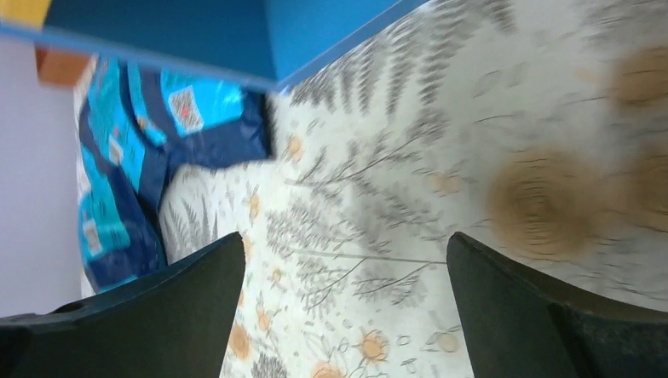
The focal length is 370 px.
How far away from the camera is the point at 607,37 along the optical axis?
127 mm

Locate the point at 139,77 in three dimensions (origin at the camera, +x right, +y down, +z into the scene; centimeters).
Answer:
(-16.4, -9.4, 31.6)

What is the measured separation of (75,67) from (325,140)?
0.547m

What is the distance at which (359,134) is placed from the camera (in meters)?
0.208

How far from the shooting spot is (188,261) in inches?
4.36

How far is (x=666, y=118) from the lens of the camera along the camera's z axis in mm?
116

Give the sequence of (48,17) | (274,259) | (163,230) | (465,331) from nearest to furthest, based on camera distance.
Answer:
(465,331) < (48,17) < (274,259) < (163,230)

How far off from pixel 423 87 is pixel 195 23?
129mm

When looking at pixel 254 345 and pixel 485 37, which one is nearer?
pixel 485 37

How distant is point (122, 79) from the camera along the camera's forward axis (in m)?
0.367

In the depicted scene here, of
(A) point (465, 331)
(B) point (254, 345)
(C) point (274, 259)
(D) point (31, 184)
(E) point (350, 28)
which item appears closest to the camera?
(A) point (465, 331)

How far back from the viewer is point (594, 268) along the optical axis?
0.430 feet

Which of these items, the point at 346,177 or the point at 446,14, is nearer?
the point at 446,14

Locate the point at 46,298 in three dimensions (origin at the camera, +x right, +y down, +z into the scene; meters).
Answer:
(-0.501, 0.191, 0.650)

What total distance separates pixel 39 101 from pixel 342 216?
68.1cm

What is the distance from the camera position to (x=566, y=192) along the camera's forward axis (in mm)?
137

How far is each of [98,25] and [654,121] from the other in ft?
0.731

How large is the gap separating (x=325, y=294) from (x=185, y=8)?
0.182 metres

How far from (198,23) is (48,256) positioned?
649mm

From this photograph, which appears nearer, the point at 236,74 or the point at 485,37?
the point at 485,37

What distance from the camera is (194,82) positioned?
10.39 inches

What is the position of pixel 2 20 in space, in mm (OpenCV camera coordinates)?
(-125, -64, 144)

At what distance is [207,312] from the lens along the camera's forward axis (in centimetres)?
11.1
